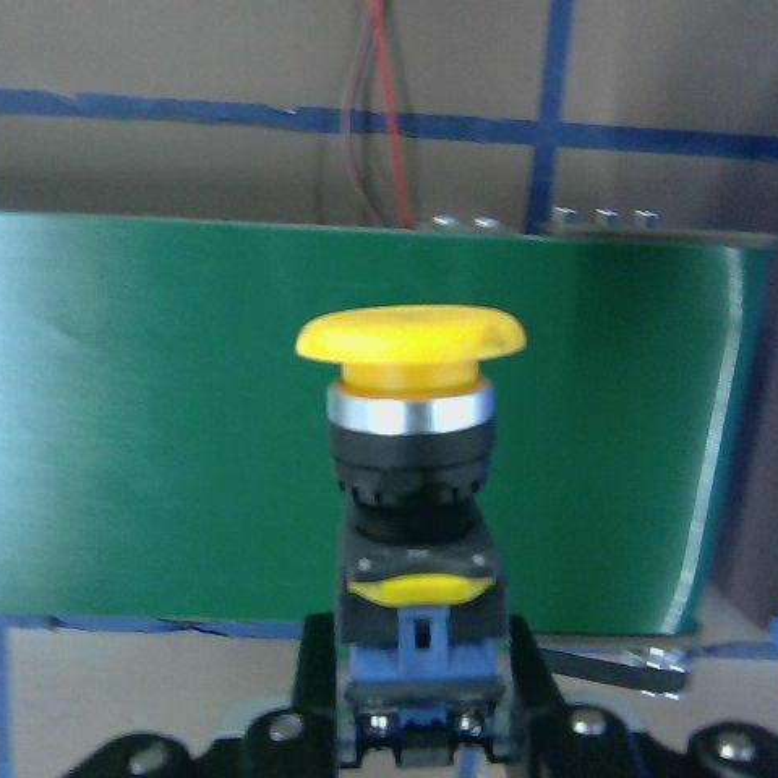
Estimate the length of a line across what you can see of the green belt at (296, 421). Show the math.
True size ~ 14.4 cm
Edge pixels: (290, 619), (303, 229)
Size in pixels = sqrt((303 - 290)**2 + (619 - 229)**2) = 390 px
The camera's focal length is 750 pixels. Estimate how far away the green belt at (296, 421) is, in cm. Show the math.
Depth = focal length * true size / size in pixels = 750 * 14.4 / 390 = 27.7 cm
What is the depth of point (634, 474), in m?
0.275
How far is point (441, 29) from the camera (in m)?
0.303
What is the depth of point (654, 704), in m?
0.387
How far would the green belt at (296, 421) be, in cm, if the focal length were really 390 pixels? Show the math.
Depth = focal length * true size / size in pixels = 390 * 14.4 / 390 = 14.4 cm
